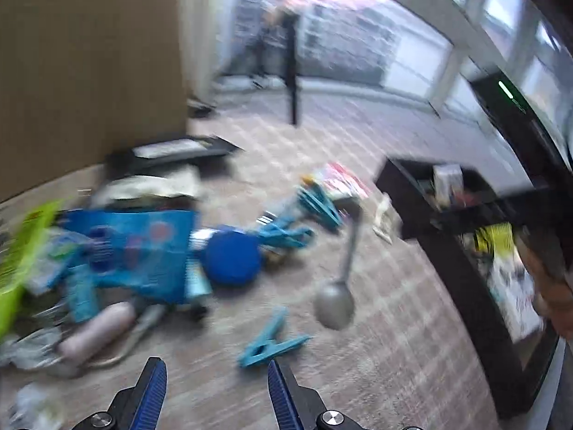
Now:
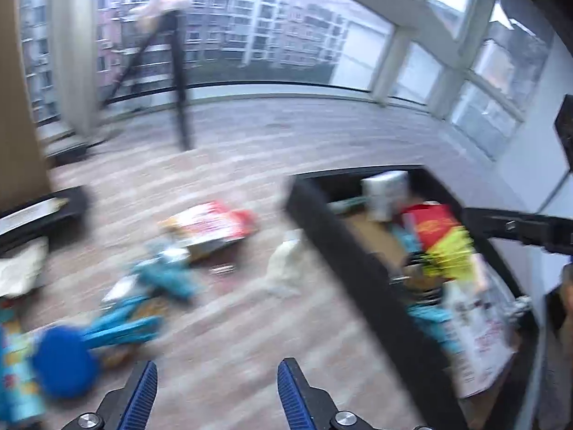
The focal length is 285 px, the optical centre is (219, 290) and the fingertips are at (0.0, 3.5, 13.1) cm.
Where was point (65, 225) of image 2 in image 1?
[210, 160]
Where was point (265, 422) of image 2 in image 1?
[383, 322]
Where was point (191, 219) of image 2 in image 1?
[323, 173]
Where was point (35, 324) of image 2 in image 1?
[198, 227]
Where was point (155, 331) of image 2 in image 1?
[307, 242]
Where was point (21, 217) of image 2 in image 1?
[167, 147]
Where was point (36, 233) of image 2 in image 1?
[184, 161]
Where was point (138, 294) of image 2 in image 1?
[295, 213]
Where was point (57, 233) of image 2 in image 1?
[203, 165]
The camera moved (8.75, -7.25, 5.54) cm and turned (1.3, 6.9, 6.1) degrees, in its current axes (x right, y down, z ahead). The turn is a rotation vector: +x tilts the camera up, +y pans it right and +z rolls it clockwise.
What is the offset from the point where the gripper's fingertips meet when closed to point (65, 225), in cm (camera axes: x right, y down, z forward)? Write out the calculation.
Match in image 1: (210, 160)
Lens distortion: too large to triangulate
Estimated depth ~ 23.0 cm
Right of the camera ~ -14.1 cm
Down from the camera ~ -6.0 cm
From the fingertips = (right, down, depth) - fingertips = (-14.1, -6.0, 23.0) - (0.0, 3.5, 13.1) = (-14.1, -9.5, 9.9) cm
Between the fingers? no
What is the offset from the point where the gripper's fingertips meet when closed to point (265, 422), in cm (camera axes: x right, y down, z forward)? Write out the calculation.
Match in image 1: (383, 322)
Lens distortion: too large to triangulate
Estimated depth ~ 18.2 cm
Right of the camera ~ 3.3 cm
Down from the camera ~ 9.3 cm
From the fingertips = (right, down, depth) - fingertips = (3.3, 9.3, 18.2) - (0.0, 3.5, 13.1) = (3.3, 5.8, 5.1) cm
Between the fingers? no
